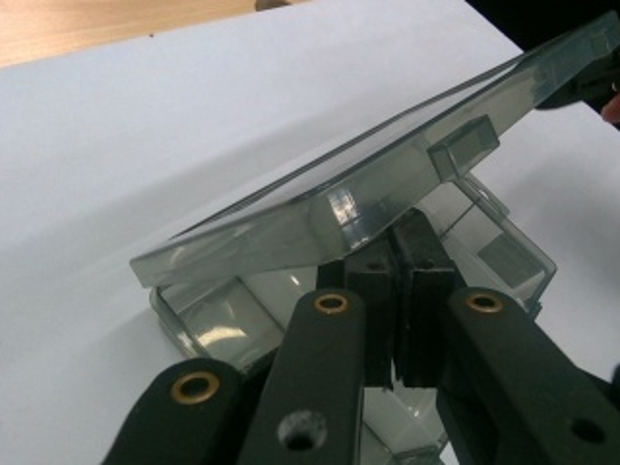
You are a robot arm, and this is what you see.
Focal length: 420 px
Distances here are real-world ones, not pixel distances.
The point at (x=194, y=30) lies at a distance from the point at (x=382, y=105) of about 15.9 centimeters.
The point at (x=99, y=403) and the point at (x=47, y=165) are 13.0 centimeters apart.
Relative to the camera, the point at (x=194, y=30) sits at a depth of 32.8 centimeters.
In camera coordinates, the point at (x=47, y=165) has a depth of 23.4 centimeters.
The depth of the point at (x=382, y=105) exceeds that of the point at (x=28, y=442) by 18.1 centimeters.
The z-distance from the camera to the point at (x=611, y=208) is 37.3 centimeters.
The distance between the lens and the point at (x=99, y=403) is 18.4 centimeters.
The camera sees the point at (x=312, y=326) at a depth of 6.9 centimeters.
